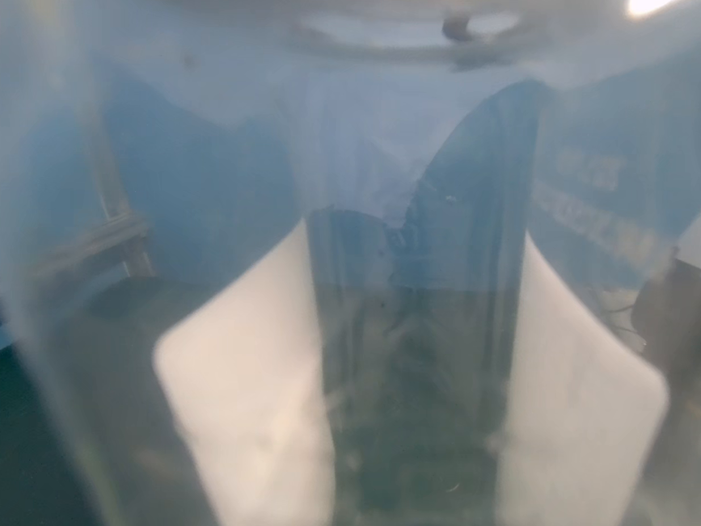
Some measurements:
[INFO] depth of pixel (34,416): 39.0 cm
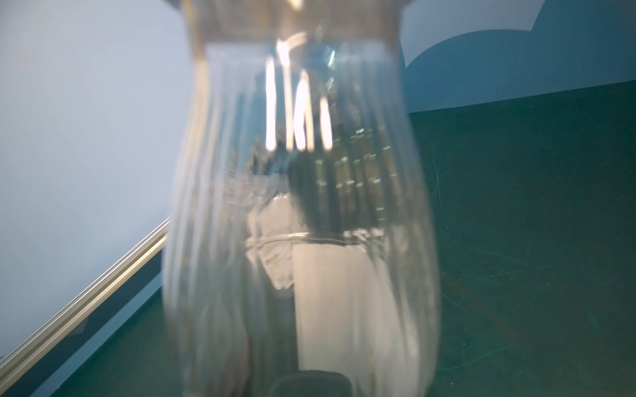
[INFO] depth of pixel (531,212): 24.0 cm
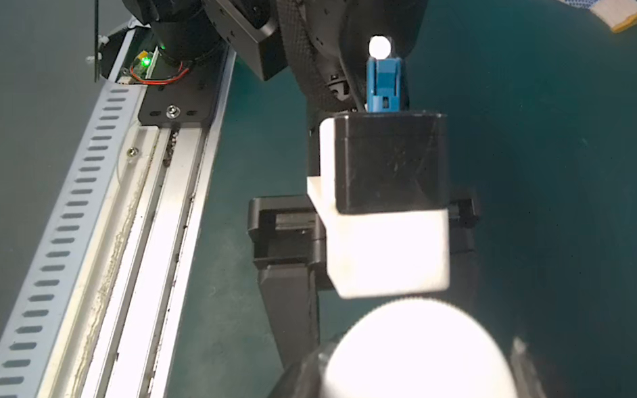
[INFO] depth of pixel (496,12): 53.3 cm
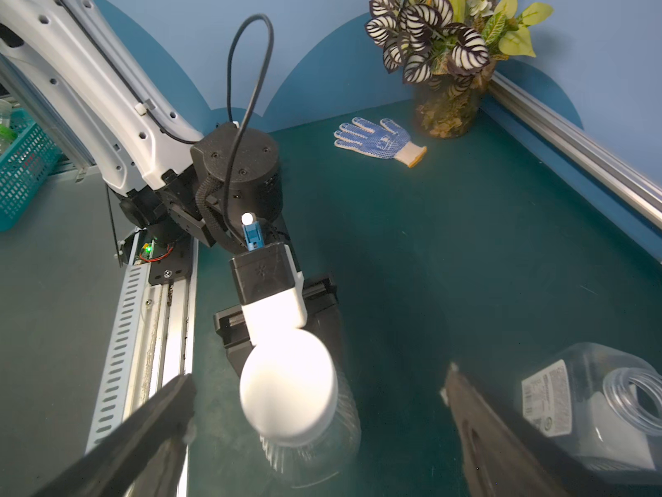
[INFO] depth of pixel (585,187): 54.0 cm
